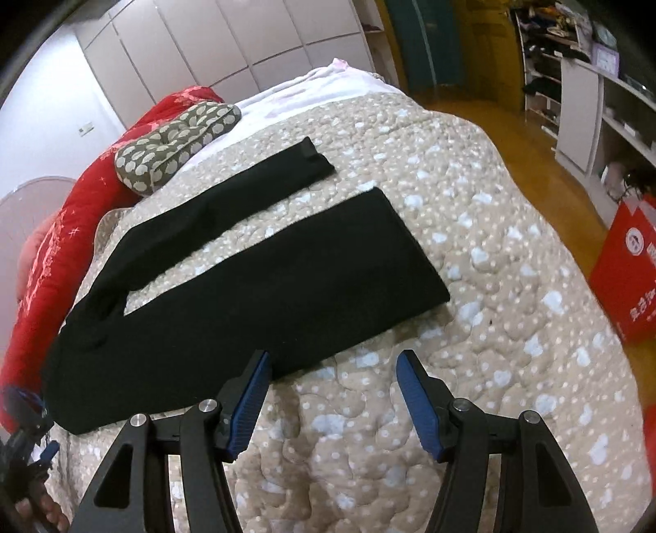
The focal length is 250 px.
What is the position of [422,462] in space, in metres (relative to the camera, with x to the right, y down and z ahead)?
(0.041, 0.076, 0.088)

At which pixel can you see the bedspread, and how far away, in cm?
[513,287], 11.6 cm

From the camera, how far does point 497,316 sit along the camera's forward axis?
0.112 meters

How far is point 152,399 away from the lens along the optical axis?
0.147 metres

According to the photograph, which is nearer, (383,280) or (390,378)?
(390,378)

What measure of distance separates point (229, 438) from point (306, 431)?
55mm

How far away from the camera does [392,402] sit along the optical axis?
0.108 metres

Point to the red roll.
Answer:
(49,254)

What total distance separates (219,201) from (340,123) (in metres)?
0.198

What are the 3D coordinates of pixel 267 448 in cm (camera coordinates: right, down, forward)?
(-3.2, 8.1, 10.9)

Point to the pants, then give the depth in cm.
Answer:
[263, 295], 16.3 cm

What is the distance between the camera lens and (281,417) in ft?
0.382

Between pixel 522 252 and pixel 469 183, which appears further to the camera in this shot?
pixel 469 183

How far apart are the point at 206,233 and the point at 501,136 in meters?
1.789

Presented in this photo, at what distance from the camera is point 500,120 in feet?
4.134

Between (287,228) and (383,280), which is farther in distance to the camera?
(287,228)

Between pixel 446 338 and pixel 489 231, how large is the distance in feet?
0.273

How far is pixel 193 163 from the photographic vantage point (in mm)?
509

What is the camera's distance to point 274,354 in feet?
0.451

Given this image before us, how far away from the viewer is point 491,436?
60 millimetres
